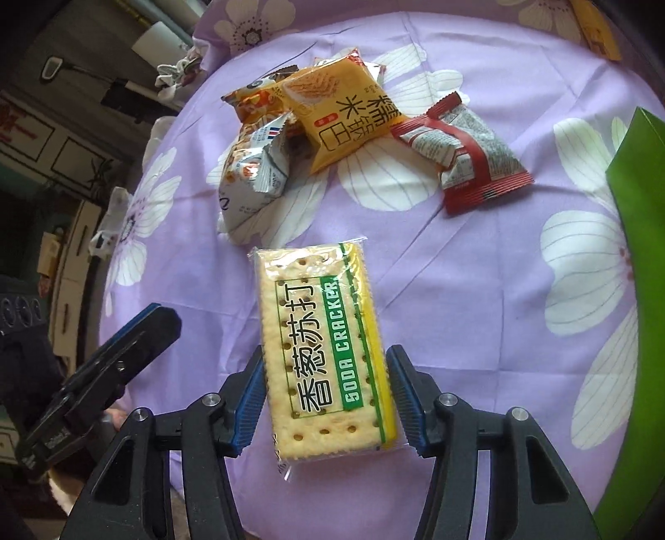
Can you tell if the point at (304, 308) is more than 3 in away from the camera? Reply YES or NO.
YES
Which is nearer to the camera, would you say: the point at (402, 370) or the point at (140, 230)?
the point at (402, 370)
I'm trying to figure out if the point at (451, 128) or the point at (314, 354) is closer to the camera. Which?
the point at (314, 354)
i need the depth for the point at (253, 239)
In inches, please.
7.1 in
Estimate how far from the lens the point at (400, 298) is. In inches, please.
5.2 in
